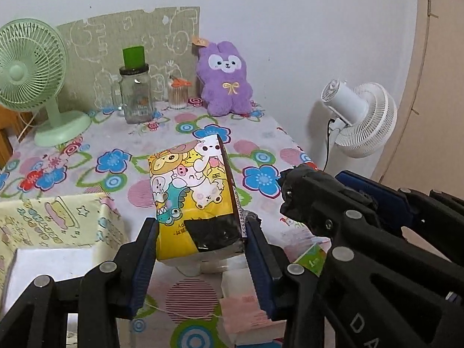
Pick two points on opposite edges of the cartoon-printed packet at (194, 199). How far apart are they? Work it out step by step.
True size ≈ 4.5 cm
Opposite edges: (155, 205), (237, 194)
Apparent size = √((237 − 155)² + (205 − 194)²) = 83 px
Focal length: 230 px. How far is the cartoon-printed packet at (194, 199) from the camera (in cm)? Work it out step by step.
Distance from the camera = focal length × true size ÷ apparent size = 230 × 4.5 ÷ 83 = 12.5 cm
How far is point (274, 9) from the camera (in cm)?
55.9
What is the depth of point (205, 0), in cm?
52.2
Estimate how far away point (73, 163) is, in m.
0.429
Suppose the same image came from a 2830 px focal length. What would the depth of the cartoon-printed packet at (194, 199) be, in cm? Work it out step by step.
Distance from the camera = focal length × true size ÷ apparent size = 2830 × 4.5 ÷ 83 = 153.4 cm
